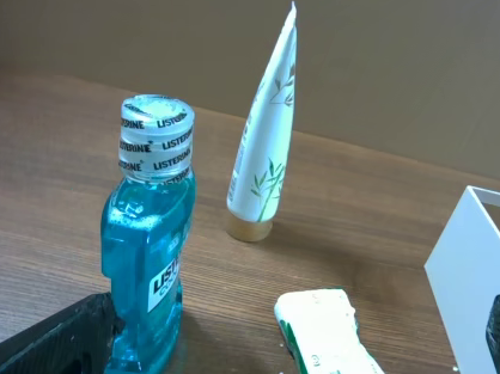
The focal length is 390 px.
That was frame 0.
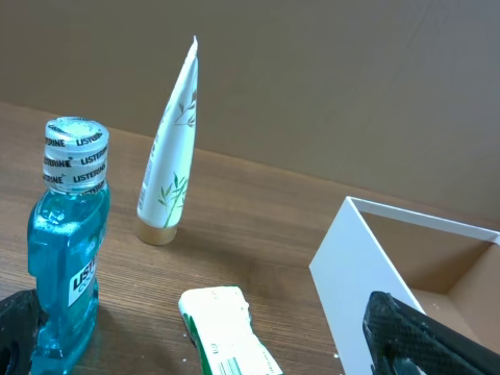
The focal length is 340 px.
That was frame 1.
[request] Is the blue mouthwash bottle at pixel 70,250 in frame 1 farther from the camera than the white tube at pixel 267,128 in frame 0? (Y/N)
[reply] N.
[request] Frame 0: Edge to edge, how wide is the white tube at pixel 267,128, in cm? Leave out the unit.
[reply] 3.9
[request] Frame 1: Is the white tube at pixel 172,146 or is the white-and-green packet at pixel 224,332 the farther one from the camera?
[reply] white tube
